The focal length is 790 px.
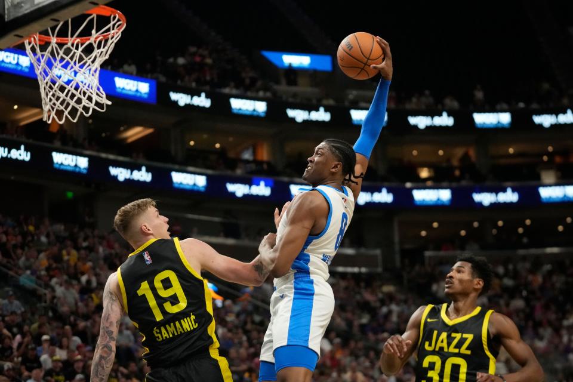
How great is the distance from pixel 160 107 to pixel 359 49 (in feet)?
63.4

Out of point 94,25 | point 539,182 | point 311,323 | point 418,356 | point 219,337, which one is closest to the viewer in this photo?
point 311,323

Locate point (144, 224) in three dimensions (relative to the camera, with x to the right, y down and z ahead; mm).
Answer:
(-828, 193, 4582)

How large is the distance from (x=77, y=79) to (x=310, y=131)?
20.3 meters

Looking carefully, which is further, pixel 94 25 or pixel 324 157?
pixel 94 25

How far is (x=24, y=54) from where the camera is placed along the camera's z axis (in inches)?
711

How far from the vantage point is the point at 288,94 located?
2873cm

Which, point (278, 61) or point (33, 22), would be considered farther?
point (278, 61)

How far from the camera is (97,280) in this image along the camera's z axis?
46.8 ft

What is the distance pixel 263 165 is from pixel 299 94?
4419 millimetres

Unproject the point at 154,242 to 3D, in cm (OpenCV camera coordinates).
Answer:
(-76, 29, 454)

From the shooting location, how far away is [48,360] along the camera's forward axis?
1051cm

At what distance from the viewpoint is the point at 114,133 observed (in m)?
25.8

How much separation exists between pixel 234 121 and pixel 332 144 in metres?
21.6

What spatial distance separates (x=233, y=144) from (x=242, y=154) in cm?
56

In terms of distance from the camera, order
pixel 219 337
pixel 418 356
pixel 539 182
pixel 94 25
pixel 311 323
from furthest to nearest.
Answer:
pixel 539 182 > pixel 219 337 > pixel 94 25 > pixel 418 356 > pixel 311 323

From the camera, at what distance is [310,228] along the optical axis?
14.6ft

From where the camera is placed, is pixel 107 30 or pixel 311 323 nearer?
pixel 311 323

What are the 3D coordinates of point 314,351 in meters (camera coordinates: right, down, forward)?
(0.16, 0.88, 4.35)

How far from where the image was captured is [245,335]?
14.4 meters

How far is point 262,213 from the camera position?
27.3m

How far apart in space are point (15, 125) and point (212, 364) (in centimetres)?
1757

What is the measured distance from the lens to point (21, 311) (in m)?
11.6
